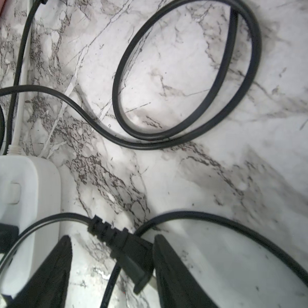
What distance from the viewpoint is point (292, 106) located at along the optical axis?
0.402 feet

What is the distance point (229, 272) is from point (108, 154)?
10.4cm

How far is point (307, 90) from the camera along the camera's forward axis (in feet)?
0.403

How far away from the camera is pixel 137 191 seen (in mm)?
130

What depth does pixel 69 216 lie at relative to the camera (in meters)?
0.110

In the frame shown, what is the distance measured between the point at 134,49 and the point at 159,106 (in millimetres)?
56

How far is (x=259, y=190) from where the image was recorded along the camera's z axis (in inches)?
4.68

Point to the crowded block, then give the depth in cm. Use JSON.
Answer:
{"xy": [11, 213], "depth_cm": 11.1}

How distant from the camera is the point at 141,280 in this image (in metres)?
0.091

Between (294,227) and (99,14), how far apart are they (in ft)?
0.702

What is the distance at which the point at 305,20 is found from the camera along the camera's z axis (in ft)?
0.419

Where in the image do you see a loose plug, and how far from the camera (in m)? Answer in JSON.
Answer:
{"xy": [129, 255], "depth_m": 0.093}

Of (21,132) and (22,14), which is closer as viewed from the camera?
(21,132)

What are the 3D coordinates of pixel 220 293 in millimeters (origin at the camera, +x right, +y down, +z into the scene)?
(36, 76, 114)

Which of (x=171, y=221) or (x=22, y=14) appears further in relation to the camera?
(x=22, y=14)

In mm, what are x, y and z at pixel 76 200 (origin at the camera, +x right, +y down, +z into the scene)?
(-66, 37, 137)

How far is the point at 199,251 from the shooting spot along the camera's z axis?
11.9 centimetres

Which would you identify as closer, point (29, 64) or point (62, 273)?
point (62, 273)

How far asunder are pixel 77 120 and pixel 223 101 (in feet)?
0.384
